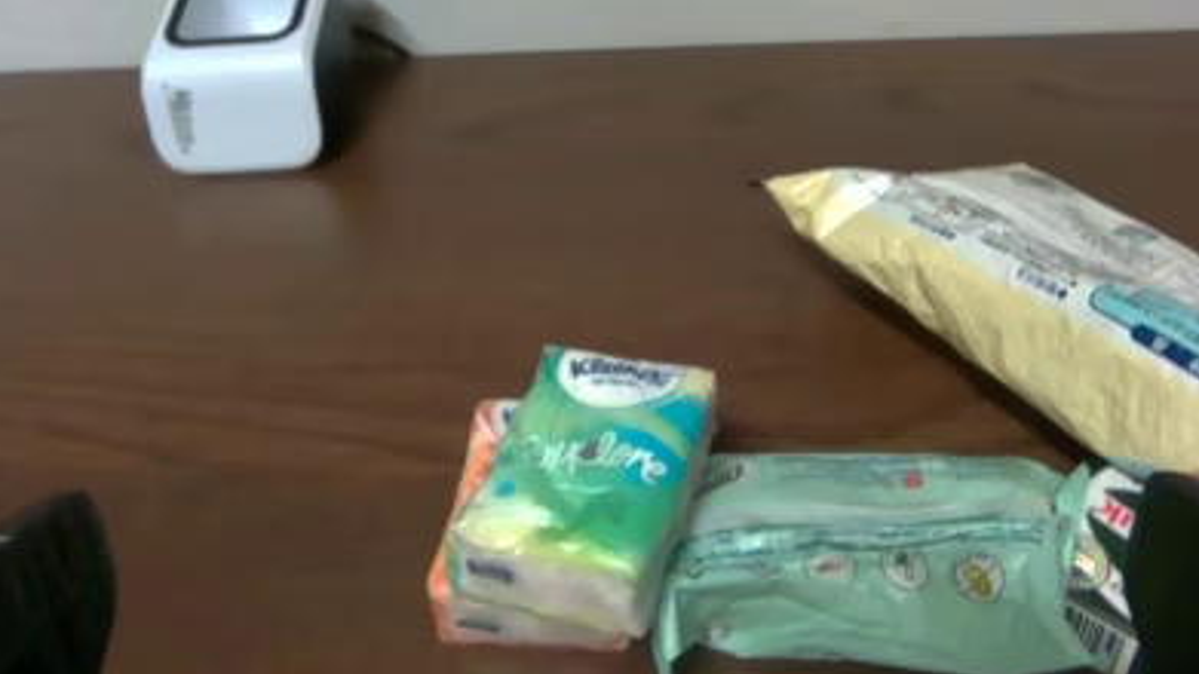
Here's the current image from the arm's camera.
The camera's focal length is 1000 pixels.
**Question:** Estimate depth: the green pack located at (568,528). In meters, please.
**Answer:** Its depth is about 0.241 m.

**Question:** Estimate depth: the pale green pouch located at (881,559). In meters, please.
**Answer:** Its depth is about 0.249 m.

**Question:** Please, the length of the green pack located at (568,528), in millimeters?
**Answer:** Approximately 71 mm.

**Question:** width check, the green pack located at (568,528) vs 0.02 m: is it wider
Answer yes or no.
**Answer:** Yes

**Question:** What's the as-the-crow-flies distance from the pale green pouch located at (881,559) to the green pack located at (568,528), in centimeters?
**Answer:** Somewhere around 7.9 cm.

